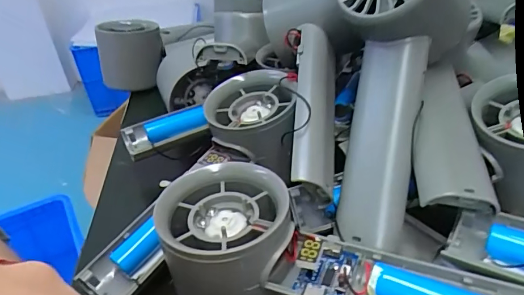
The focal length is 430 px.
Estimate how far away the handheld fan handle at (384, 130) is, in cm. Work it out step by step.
Opposite edges: (401, 38), (368, 247)
Physical size: about 10.4 cm
Apparent size = sqrt((401 - 368)^2 + (247 - 38)^2) = 212 px
Distance from the camera = focal length * physical size / apparent size = 430 * 10.4 / 212 = 21.1 cm
